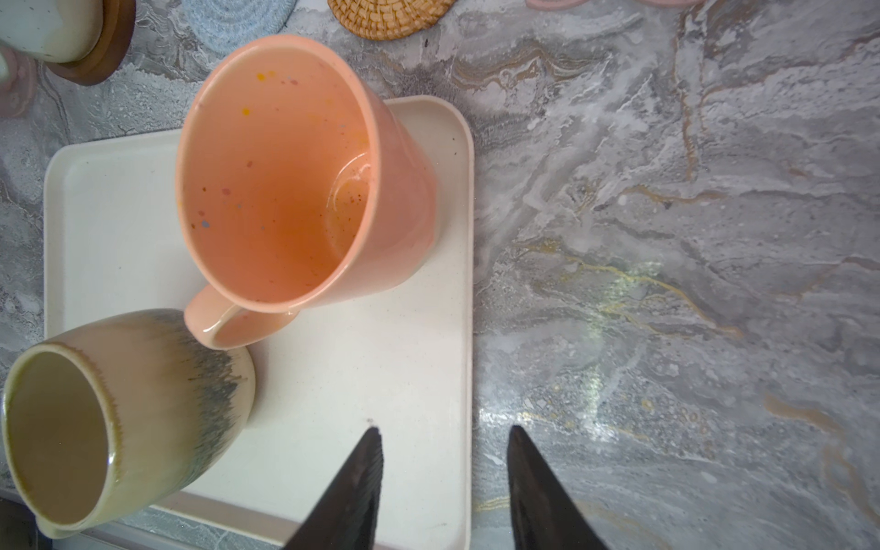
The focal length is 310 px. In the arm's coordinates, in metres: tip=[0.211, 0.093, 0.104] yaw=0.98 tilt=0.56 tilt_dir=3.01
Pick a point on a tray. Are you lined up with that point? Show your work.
Tray: pixel (404, 388)
Spot straight below the gripper: (481, 362)
Gap right in the picture ~ -0.048 m
Gap up in the picture ~ -0.018 m
Picture right, in the arm's axes = (cos(yaw), sin(yaw)) = (cos(0.98), sin(0.98)) = (0.557, 0.830)
Picture up, in the arm's axes = (-sin(yaw), cos(yaw)) = (-0.830, 0.557)
Move = gap right * picture right + gap up * picture up = -0.048 * (0.557, 0.830) + (-0.018) * (-0.830, 0.557) = (-0.012, -0.050) m
Target = tip + move = (0.211, 0.093) + (-0.012, -0.050) = (0.199, 0.043) m
Length of the move = sqrt((-0.012)**2 + (-0.050)**2) = 0.051 m
Lined up (within 0.02 m)? 0.051 >= 0.02, so no
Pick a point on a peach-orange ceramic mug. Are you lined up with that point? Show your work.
Peach-orange ceramic mug: pixel (307, 180)
Spot straight below the gripper: (481, 362)
Gap right in the picture ~ -0.093 m
Gap up in the picture ~ 0.100 m
Picture right, in the arm's axes = (cos(yaw), sin(yaw)) = (cos(0.98), sin(0.98)) = (0.557, 0.830)
Picture up, in the arm's axes = (-sin(yaw), cos(yaw)) = (-0.830, 0.557)
Move = gap right * picture right + gap up * picture up = -0.093 * (0.557, 0.830) + 0.100 * (-0.830, 0.557) = (-0.135, -0.021) m
Target = tip + move = (0.211, 0.093) + (-0.135, -0.021) = (0.076, 0.072) m
Length of the move = sqrt((-0.135)**2 + (-0.021)**2) = 0.137 m
Lined up (within 0.02 m)? 0.137 >= 0.02, so no
